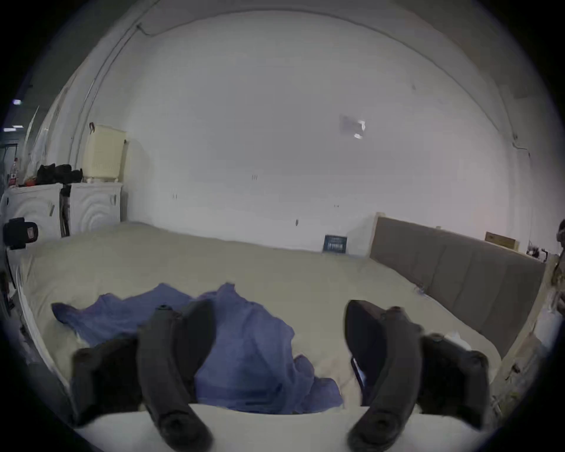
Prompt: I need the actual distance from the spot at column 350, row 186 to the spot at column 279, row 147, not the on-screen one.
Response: ~60.5 cm.

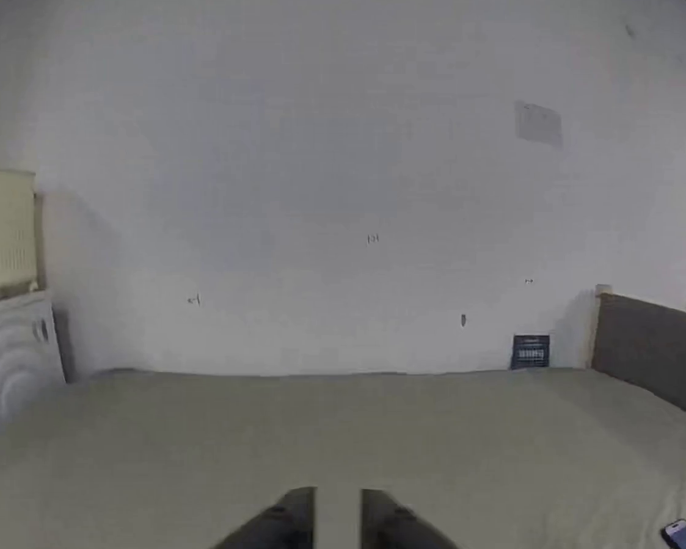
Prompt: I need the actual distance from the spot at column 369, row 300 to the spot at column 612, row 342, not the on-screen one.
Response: ~93.3 cm.

